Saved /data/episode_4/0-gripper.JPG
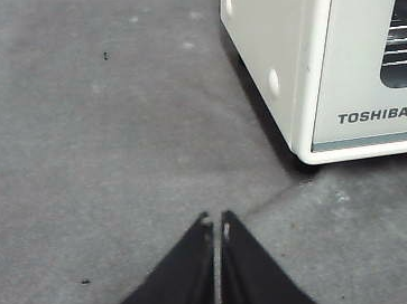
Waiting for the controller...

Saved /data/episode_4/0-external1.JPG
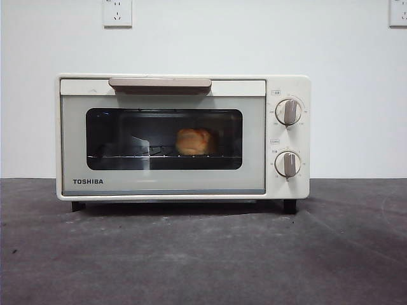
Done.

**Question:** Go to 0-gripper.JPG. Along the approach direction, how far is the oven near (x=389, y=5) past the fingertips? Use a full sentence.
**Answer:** Looking down the gripper's axis, the fingertips are behind the oven near (x=389, y=5) by 13.0 cm.

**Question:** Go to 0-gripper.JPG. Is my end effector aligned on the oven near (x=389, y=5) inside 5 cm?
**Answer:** nope

